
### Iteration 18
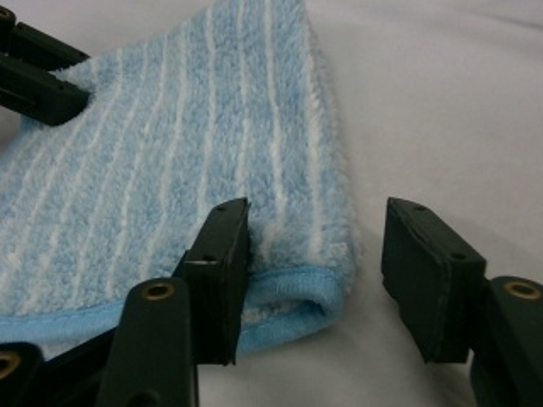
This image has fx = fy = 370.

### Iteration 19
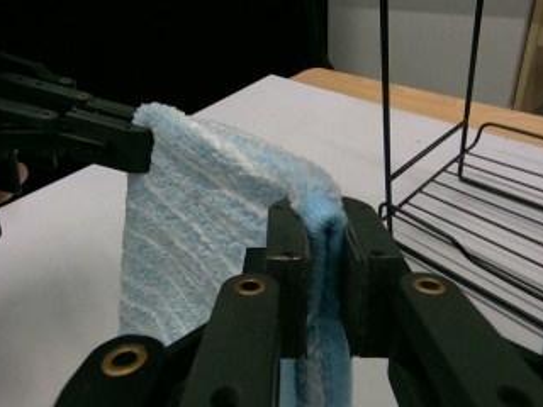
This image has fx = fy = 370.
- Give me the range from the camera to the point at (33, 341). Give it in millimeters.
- 307 mm from the camera.
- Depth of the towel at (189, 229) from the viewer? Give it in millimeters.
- I'd estimate 166 mm.
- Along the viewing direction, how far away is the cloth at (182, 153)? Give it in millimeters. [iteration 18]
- Close to 160 mm.
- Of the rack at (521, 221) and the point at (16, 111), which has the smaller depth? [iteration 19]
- The point at (16, 111), I think.
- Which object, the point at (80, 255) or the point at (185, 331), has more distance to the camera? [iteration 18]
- The point at (80, 255), by depth.
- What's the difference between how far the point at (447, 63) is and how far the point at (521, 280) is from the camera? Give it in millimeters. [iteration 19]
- 1214 mm more distance.
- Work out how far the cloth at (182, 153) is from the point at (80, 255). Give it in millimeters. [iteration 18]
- About 56 mm, straight-line.
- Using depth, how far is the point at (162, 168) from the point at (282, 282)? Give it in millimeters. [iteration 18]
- 90 mm or so.
